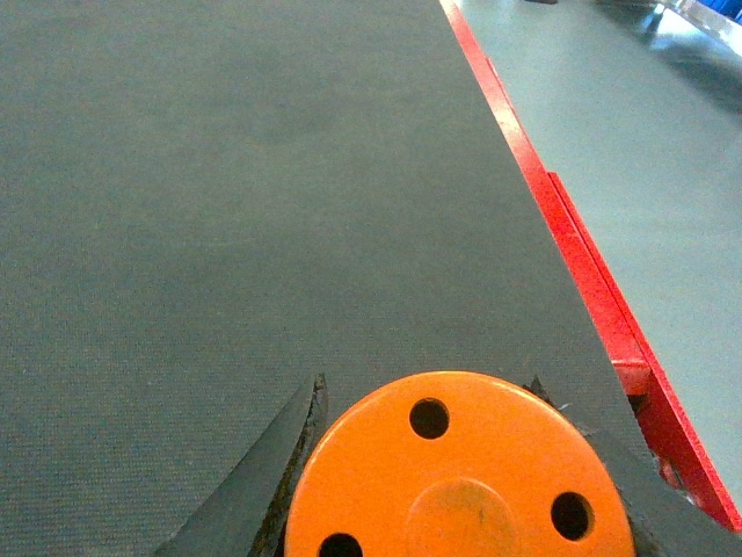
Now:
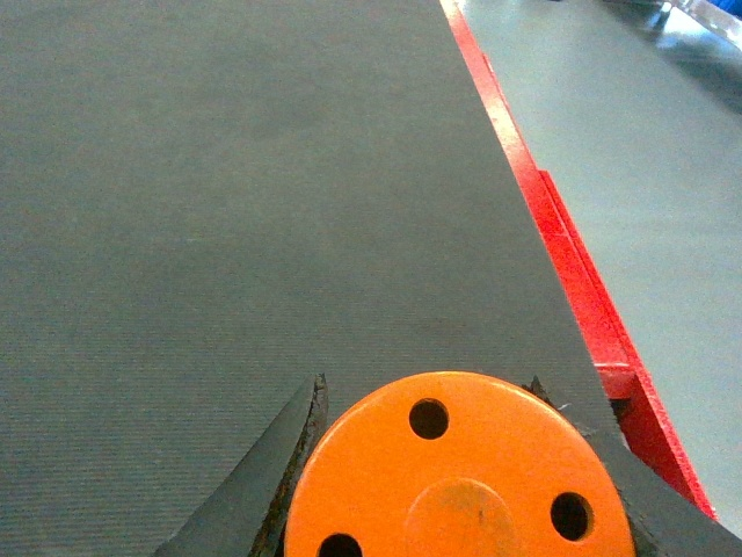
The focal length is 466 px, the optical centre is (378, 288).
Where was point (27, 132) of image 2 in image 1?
[44, 141]
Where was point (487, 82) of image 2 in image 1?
[493, 87]
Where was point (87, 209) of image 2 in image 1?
[107, 216]
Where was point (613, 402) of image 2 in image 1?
[631, 397]
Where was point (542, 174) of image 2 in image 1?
[550, 176]
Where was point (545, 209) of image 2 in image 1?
[555, 210]
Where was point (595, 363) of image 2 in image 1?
[612, 360]
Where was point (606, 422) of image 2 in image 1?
[623, 418]
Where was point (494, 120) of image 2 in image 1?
[501, 123]
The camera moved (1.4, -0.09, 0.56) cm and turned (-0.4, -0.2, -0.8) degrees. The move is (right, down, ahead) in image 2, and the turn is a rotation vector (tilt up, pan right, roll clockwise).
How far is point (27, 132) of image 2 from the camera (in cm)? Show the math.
Match in image 1: (44, 141)
Lens distortion: small
Without the rotation = (44, 141) rotated by (0.4, 0.2, 0.8) degrees = (48, 133)
Parallax in x = 48 - 27 = 21 px
Pixels from centre = 48 - 378 = -330 px
Depth = (focal length * move right - pixels from centre * move ahead) / parallax = (466 * 1.4 - (-330) * 0.56) / 21 = (652.4 - (-184.8)) / 21 = 837.2 / 21 = 39.9 cm
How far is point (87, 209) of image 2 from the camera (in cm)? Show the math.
Match in image 1: (107, 216)
Lens distortion: small
Without the rotation = (107, 216) rotated by (0.4, 0.2, 0.8) degrees = (110, 209)
Parallax in x = 110 - 87 = 23 px
Pixels from centre = 110 - 378 = -268 px
Depth = (focal length * move right - pixels from centre * move ahead) / parallax = (466 * 1.4 - (-268) * 0.56) / 23 = (652.4 - (-150.08)) / 23 = 802.48 / 23 = 34.9 cm
